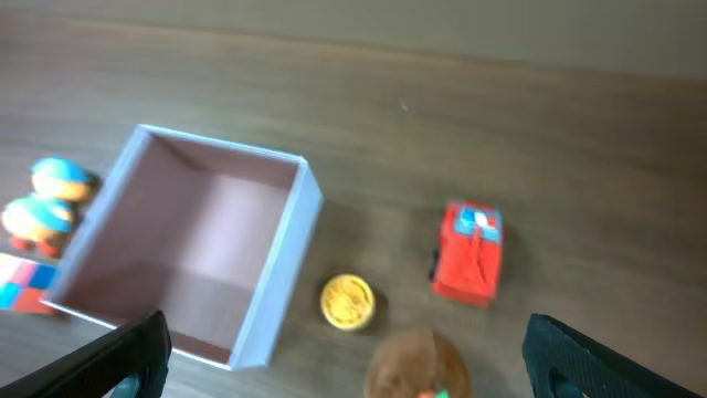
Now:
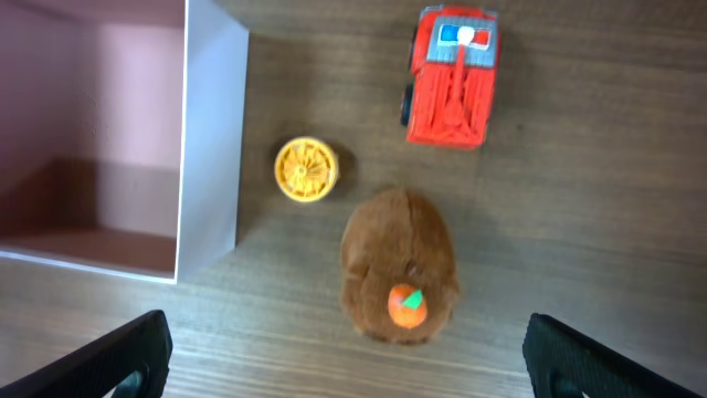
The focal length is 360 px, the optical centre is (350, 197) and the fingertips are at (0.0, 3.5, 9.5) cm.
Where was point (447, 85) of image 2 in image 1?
[468, 251]
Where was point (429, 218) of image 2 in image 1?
[450, 350]
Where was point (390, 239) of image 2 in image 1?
[420, 359]
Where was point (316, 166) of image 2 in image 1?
[357, 298]
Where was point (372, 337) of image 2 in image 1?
out of view
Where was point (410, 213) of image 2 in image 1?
[435, 344]
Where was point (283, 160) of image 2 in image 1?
[330, 290]
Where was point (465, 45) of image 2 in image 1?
[480, 225]
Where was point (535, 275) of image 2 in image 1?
out of view
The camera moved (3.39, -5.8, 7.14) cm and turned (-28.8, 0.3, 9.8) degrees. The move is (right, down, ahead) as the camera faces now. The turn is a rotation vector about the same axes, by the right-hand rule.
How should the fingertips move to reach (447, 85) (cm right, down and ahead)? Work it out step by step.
In image 1: (468, 251)
Lens distortion: small
With the camera's turn undone = (468, 251) rotated by (28.8, -0.3, -9.8) degrees = (465, 42)
Disparity in y = 42 - 85 = -43 px
Pixels from centre = 42 - 197 = -155 px
Depth = (focal length * move down - pixels from centre * move ahead) / disparity = (360 * (-5.8) - (-155) * 7.14) / (-43) = (-2088 - (-1106.7)) / (-43) = -981.3 / (-43) = 22.8 cm
Right of the camera = (x - centre x) * depth / focal length = (447 - 350) * 22.8 / 360 = 6.1 cm
Down from the camera = (y - centre y) * depth / focal length = (85 - 197) * 22.8 / 360 = -7.1 cm
Offset = (right, down, depth) - fingertips = (6.1, -7.1, 22.8) - (0.0, 3.5, 9.5) = (6.1, -10.6, 13.3) cm
Between the fingers? no
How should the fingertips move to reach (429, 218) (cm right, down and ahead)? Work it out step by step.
In image 1: (450, 350)
Lens distortion: small
With the camera's turn undone = (450, 350) rotated by (28.8, -0.3, -9.8) degrees = (449, 144)
Disparity in y = 144 - 218 = -74 px
Pixels from centre = 144 - 197 = -53 px
Depth = (focal length * move down - pixels from centre * move ahead) / disparity = (360 * (-5.8) - (-53) * 7.14) / (-74) = (-2088 - (-378.42)) / (-74) = -1709.58 / (-74) = 23.1 cm
Right of the camera = (x - centre x) * depth / focal length = (429 - 350) * 23.1 / 360 = 5.1 cm
Down from the camera = (y - centre y) * depth / focal length = (218 - 197) * 23.1 / 360 = 1.3 cm
Offset = (right, down, depth) - fingertips = (5.1, 1.3, 23.1) - (0.0, 3.5, 9.5) = (5.1, -2.2, 13.6) cm
Between the fingers? no
